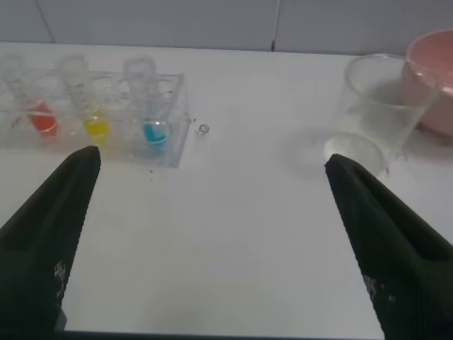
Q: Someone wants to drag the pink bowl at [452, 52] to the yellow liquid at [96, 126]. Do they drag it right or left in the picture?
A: left
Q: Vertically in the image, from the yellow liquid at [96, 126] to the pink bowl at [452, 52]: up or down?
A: up
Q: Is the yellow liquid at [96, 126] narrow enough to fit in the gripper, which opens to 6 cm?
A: yep
